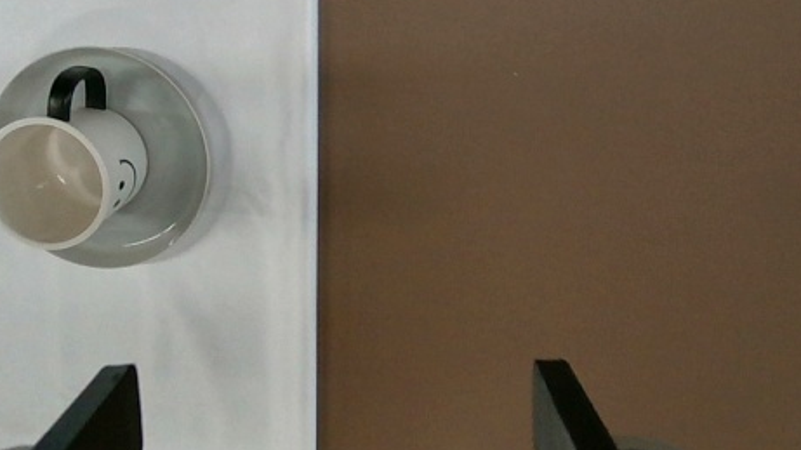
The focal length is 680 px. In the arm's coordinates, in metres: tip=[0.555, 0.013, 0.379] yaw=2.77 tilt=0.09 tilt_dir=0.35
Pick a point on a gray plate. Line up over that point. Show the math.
Gray plate: pixel (143, 92)
Where the gripper would land: (395, 121)
Offset right in the picture: about -0.203 m
Offset up in the picture: about 0.023 m
Picture right, in the arm's axes = (cos(yaw), sin(yaw)) = (cos(2.77), sin(2.77)) = (-0.932, 0.363)
Picture up, in the arm's axes = (-sin(yaw), cos(yaw)) = (-0.363, -0.932)
Move = offset right * picture right + offset up * picture up = -0.203 * (-0.932, 0.363) + 0.023 * (-0.363, -0.932) = (0.181, -0.095) m
Target = tip + move = (0.555, 0.013) + (0.181, -0.095) = (0.736, -0.082) m
Length of the move = sqrt(0.181^2 + (-0.095)^2) = 0.204 m
Lined up before the move (within 0.02 m)? 0.204 >= 0.02, so no
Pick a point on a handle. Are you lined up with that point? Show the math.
Handle: pixel (70, 79)
Where the gripper would land: (395, 121)
Offset right in the picture: about -0.238 m
Offset up in the picture: about 0.039 m
Picture right, in the arm's axes = (cos(yaw), sin(yaw)) = (cos(2.77), sin(2.77)) = (-0.932, 0.363)
Picture up, in the arm's axes = (-sin(yaw), cos(yaw)) = (-0.363, -0.932)
Move = offset right * picture right + offset up * picture up = -0.238 * (-0.932, 0.363) + 0.039 * (-0.363, -0.932) = (0.208, -0.123) m
Target = tip + move = (0.555, 0.013) + (0.208, -0.123) = (0.763, -0.110) m
Length of the move = sqrt(0.208^2 + (-0.123)^2) = 0.242 m
Lined up (within 0.02 m)? 0.242 >= 0.02, so no
